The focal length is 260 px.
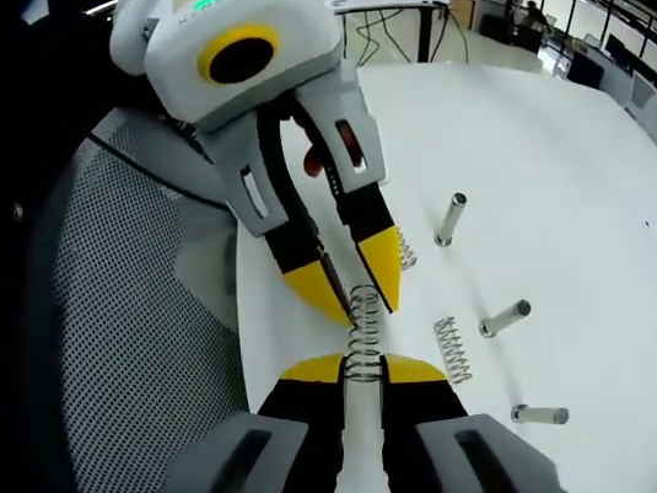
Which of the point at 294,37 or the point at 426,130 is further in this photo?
the point at 426,130

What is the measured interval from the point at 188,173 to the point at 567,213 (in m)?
0.421

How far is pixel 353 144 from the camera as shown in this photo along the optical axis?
4.60 inches

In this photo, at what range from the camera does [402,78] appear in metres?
0.396

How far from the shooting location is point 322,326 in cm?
19.8

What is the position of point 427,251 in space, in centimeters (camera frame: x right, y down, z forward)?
(8.7, 0.4, 21.6)

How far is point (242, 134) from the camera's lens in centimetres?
11.2

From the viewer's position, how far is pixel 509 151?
0.882 ft

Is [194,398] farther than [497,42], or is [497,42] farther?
[497,42]

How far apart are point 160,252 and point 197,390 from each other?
0.389 ft

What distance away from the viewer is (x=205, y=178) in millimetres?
239

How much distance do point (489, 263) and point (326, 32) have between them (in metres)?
0.215

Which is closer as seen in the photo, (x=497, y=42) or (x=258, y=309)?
(x=258, y=309)

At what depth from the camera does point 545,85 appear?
37.7 centimetres

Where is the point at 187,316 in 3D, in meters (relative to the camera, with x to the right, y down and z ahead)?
(-0.124, 0.060, 0.197)

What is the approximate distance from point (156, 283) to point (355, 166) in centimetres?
17.8

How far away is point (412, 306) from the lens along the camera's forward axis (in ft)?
0.635

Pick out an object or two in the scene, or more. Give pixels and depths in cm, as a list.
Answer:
- pins (504, 319): 14.0 cm
